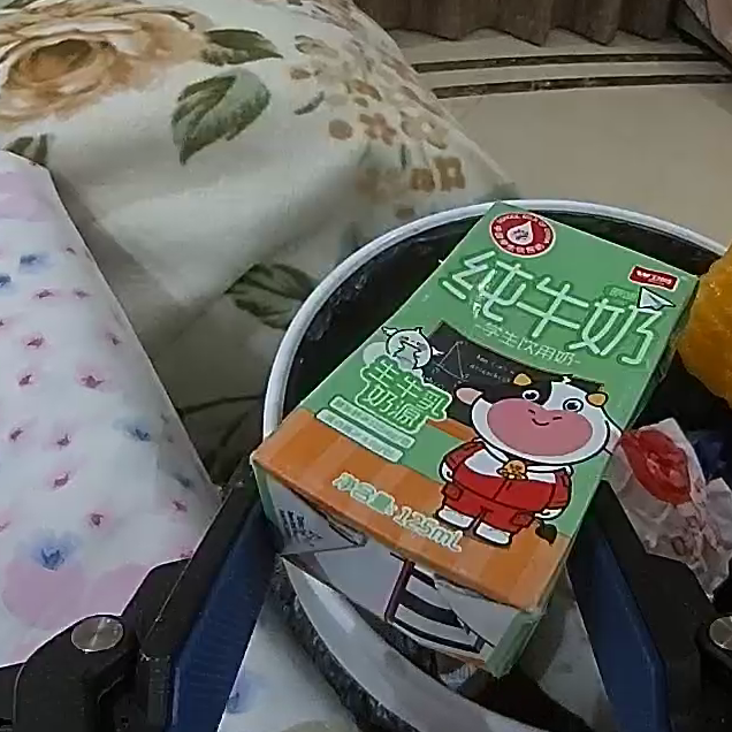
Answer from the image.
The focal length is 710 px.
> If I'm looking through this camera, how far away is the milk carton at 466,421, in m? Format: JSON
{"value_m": 0.106}
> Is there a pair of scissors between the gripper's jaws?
No, the gripper's jaws are around a drink carton.
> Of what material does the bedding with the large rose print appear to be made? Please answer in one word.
Fabric
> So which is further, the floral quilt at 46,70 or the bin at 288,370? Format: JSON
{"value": "floral quilt"}
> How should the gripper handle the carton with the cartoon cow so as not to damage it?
Grip its sides gently, without crushing.
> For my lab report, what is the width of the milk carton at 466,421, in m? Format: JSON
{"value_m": 0.045}
